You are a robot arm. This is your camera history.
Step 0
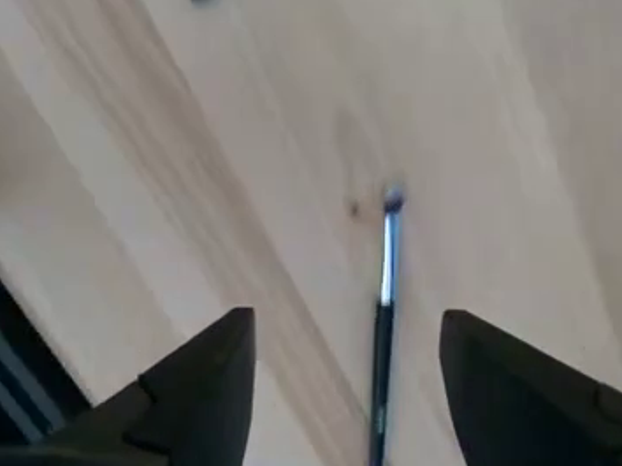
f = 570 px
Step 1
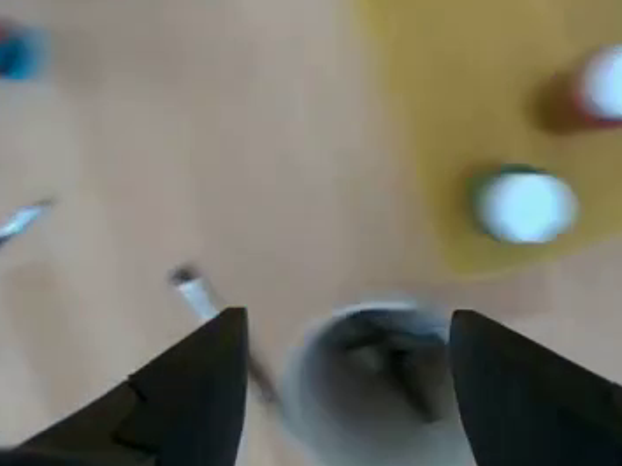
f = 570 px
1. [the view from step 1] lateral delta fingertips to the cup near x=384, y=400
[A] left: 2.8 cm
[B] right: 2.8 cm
B
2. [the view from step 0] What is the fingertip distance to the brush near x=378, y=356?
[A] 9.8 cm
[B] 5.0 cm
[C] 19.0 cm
A
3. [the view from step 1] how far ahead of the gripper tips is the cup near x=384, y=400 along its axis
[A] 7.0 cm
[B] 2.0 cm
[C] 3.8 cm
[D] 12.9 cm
D
